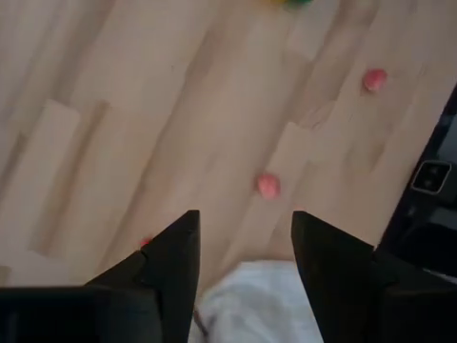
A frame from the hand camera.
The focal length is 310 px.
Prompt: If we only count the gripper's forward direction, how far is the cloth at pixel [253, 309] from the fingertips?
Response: The cloth at pixel [253, 309] is 0.20 metres ahead.

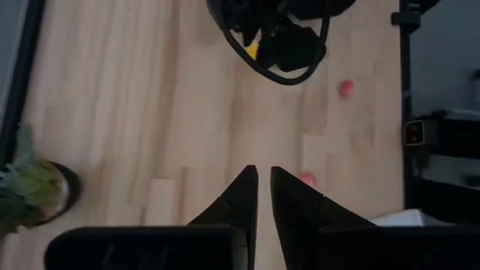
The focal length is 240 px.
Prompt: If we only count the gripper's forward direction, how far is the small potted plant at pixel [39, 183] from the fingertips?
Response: The small potted plant at pixel [39, 183] is 0.22 metres ahead.

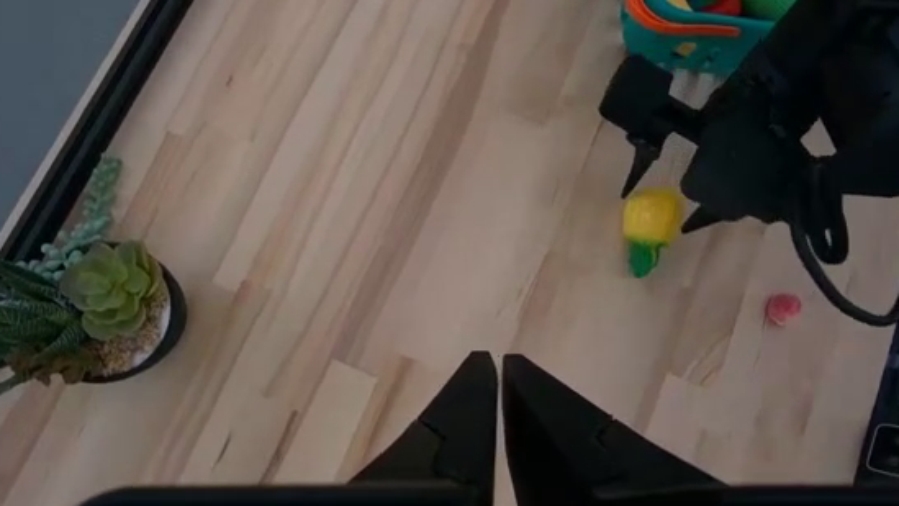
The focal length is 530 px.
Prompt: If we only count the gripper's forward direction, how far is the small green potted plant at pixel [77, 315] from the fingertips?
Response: The small green potted plant at pixel [77, 315] is 0.23 metres ahead.

